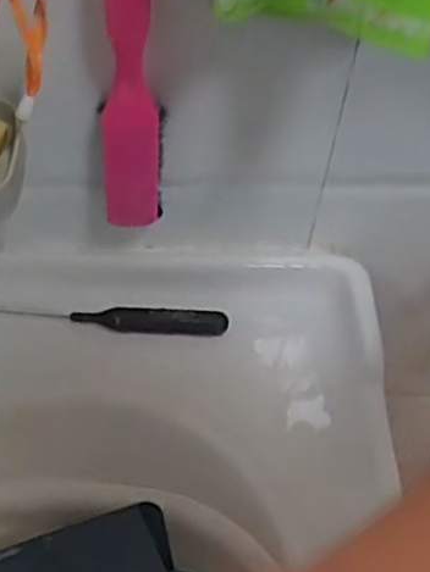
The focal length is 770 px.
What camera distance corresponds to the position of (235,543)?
1.640 ft

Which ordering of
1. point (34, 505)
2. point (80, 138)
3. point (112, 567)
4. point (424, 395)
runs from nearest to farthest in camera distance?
point (112, 567)
point (34, 505)
point (80, 138)
point (424, 395)

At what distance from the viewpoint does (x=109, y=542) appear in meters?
0.432

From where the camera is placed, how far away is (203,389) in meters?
0.595

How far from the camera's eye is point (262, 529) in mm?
519

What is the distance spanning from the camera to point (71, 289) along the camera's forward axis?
0.615 m

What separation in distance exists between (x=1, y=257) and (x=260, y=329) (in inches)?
8.51

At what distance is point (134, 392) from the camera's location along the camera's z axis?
58.8cm

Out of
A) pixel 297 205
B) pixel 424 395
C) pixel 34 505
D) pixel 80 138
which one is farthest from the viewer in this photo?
pixel 424 395

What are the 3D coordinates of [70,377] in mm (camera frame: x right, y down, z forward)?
(-113, 71, 589)

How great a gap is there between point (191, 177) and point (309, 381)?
0.576 ft

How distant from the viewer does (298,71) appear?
0.507 metres

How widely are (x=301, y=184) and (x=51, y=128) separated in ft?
0.633

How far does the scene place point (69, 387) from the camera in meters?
0.584

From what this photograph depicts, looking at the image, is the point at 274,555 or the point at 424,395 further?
the point at 424,395

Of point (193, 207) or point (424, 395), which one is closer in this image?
point (193, 207)

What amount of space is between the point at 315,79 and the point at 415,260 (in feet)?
0.703

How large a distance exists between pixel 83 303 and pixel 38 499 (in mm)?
174

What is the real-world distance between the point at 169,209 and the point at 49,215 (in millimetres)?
96

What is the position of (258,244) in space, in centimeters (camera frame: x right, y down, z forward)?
(3.4, -3.4, 63.8)

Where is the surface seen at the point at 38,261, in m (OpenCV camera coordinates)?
(-0.143, -0.020, 0.615)

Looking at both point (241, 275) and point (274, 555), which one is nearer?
point (274, 555)

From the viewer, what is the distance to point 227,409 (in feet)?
1.906
